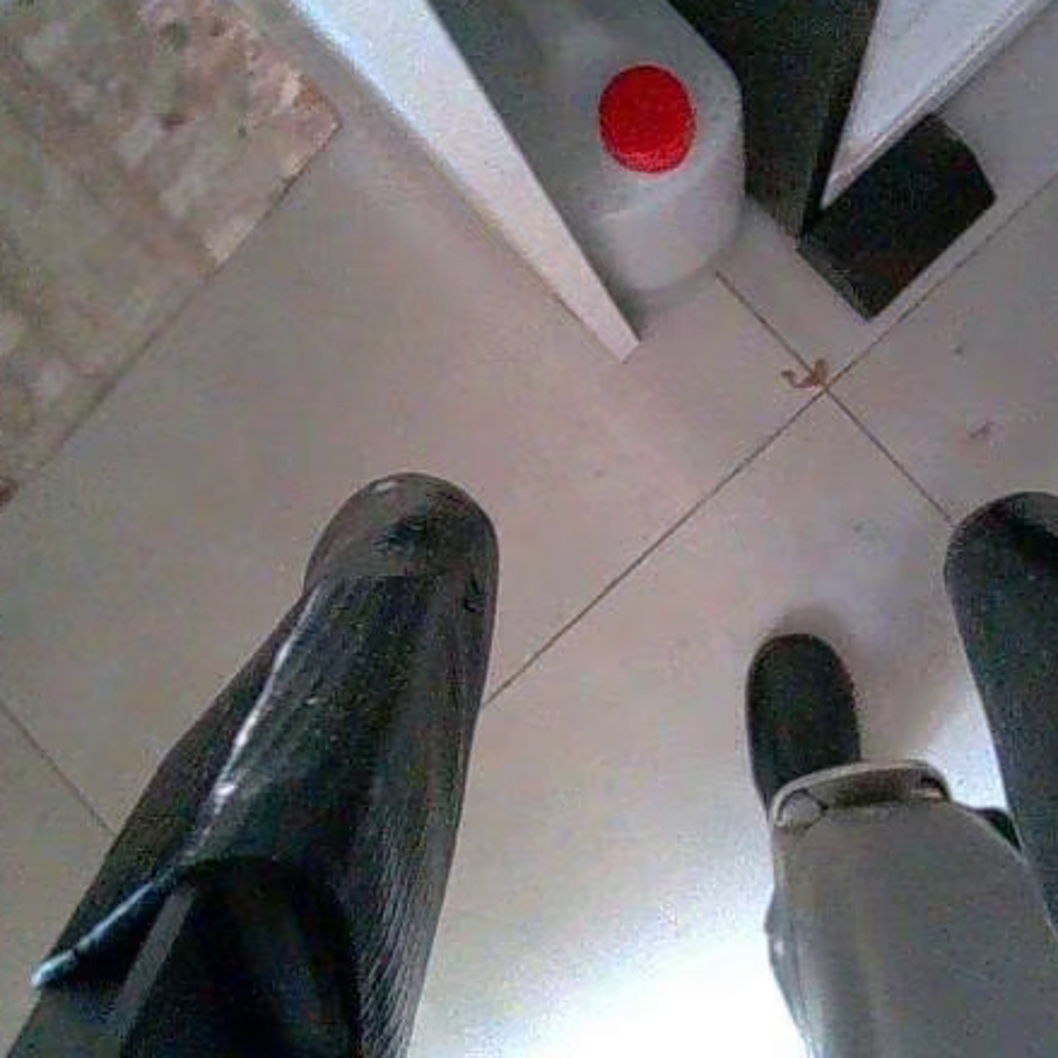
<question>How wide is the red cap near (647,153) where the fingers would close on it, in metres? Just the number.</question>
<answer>0.044</answer>
